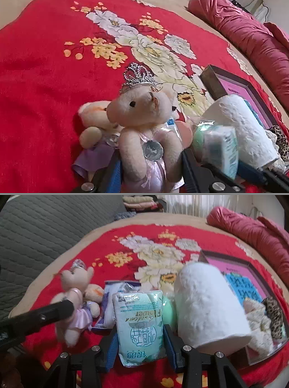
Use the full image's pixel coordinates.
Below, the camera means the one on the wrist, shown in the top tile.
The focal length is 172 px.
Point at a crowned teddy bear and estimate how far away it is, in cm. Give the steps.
Position in the image: (146, 146)
Endpoints: (118, 143), (178, 134)
Size in the image = √((178 − 118)² + (143 − 134)²) = 61 px
Real size ≈ 4.4 cm
Depth = focal length × real size / size in the image = 172 × 4.4 / 61 = 12.4 cm
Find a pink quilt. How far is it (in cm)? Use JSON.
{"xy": [267, 45], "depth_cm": 82.6}
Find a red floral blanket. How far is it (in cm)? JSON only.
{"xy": [16, 109], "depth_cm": 14.5}
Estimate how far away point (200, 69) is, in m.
0.441
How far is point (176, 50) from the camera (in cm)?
46.1
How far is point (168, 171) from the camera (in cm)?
11.0
